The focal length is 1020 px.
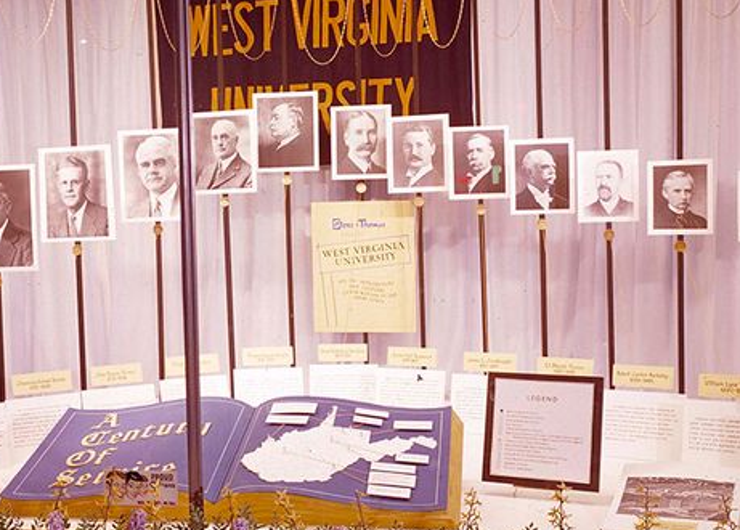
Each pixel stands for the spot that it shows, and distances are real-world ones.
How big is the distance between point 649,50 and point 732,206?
0.64 meters

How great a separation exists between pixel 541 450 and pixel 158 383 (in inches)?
57.5

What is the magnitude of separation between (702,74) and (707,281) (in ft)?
2.37

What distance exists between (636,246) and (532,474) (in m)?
1.06

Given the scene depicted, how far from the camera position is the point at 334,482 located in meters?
3.03

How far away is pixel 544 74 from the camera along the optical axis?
3.99m

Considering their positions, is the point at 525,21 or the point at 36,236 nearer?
the point at 36,236

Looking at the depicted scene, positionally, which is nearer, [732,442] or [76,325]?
[732,442]

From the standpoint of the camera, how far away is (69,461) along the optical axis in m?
3.16

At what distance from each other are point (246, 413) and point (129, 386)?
17.6 inches

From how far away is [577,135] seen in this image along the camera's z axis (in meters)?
3.95

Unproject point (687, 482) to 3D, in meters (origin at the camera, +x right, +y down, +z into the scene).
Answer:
(0.90, 0.62, 3.06)

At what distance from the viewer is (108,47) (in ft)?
12.8

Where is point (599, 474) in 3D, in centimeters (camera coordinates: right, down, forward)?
(67, 62, 314)

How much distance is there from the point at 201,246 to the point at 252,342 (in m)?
0.44

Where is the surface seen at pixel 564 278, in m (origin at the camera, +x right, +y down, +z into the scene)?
(0.71, 0.05, 3.94)

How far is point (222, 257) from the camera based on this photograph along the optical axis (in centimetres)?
407

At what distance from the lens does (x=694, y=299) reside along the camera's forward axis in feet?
12.1

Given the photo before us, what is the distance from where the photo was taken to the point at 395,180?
377 cm

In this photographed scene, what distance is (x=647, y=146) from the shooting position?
12.6 ft
